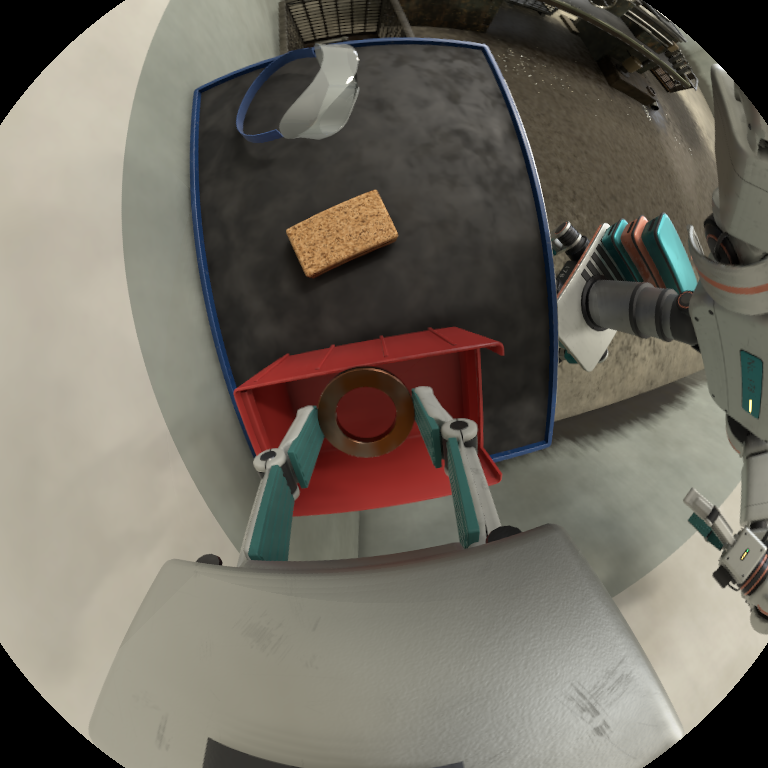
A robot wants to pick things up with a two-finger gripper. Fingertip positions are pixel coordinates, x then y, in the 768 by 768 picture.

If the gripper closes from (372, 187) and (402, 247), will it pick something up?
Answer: No

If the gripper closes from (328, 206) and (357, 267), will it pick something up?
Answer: Yes

